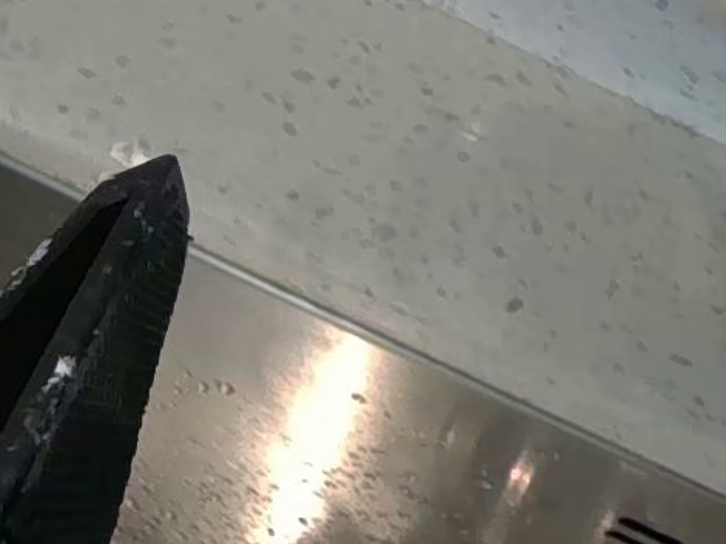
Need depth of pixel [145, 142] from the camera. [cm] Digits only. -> 21.6
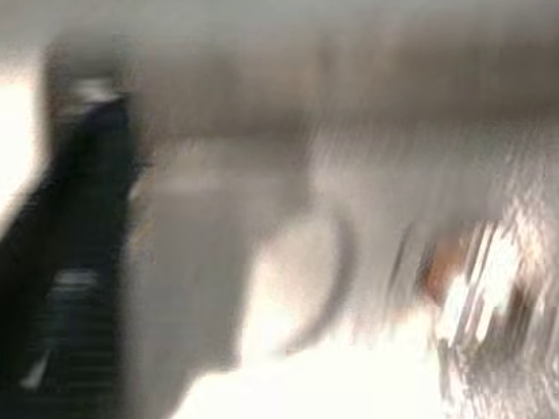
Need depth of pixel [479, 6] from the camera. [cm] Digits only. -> 40.4
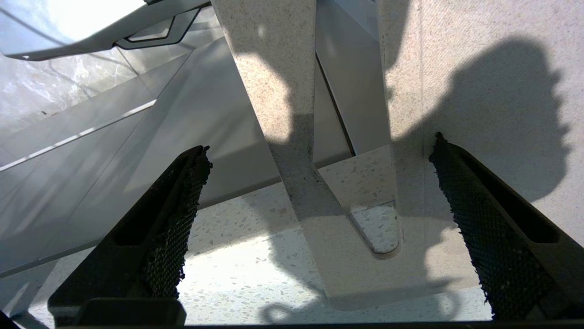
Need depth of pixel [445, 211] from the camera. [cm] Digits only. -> 14.0
